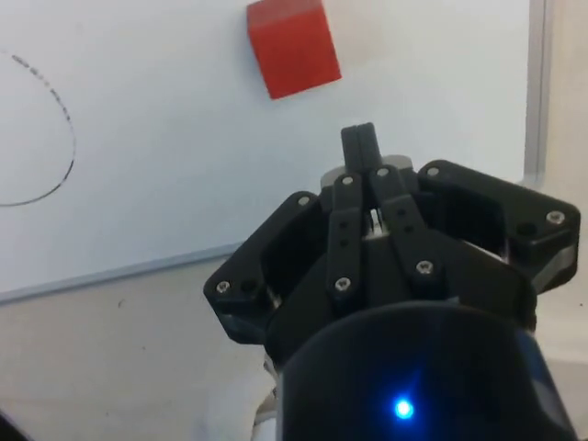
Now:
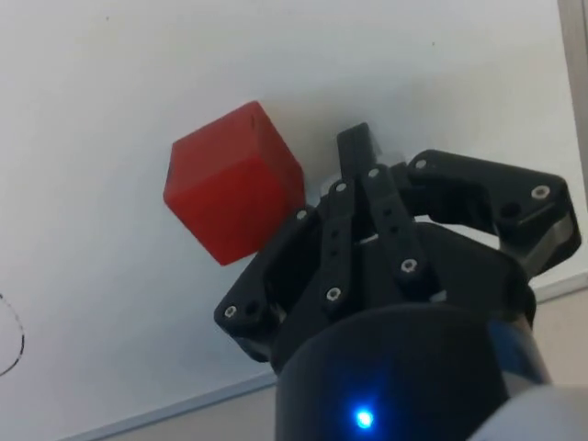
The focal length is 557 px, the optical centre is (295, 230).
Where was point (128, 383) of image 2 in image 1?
[144, 227]
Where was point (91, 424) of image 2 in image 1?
[99, 266]
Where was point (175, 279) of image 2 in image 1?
[212, 131]
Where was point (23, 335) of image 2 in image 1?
[73, 161]
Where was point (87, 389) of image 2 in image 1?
[108, 227]
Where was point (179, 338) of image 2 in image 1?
[199, 189]
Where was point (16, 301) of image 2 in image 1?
[78, 126]
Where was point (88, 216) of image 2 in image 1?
[163, 57]
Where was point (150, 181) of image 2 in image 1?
[219, 35]
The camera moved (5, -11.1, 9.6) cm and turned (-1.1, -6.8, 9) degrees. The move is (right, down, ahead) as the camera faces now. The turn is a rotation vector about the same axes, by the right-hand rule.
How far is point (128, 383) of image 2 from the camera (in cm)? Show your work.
Same point in image 1: (144, 227)
Lens distortion: small
With the camera's turn undone = (144, 227) rotated by (1.1, 6.8, -9) degrees = (213, 235)
Disparity in y = 235 − 383 = -148 px
Pixels from centre = 235 − 230 = 5 px
Depth = (focal length × move down − pixels from centre × move ahead) ÷ disparity = (557 × (-11.1) − 5 × 9.6) ÷ (-148) = (-6182.7 − 48) ÷ (-148) = -6230.7 ÷ (-148) = 42.1 cm
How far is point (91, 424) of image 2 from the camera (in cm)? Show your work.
Same point in image 1: (99, 266)
Lens distortion: small
With the camera's turn undone = (99, 266) rotated by (1.1, 6.8, -9) degrees = (177, 278)
Disparity in y = 278 − 424 = -146 px
Pixels from centre = 278 − 230 = 48 px
Depth = (focal length × move down − pixels from centre × move ahead) ÷ disparity = (557 × (-11.1) − 48 × 9.6) ÷ (-146) = (-6182.7 − 460.8) ÷ (-146) = -6643.5 ÷ (-146) = 45.5 cm
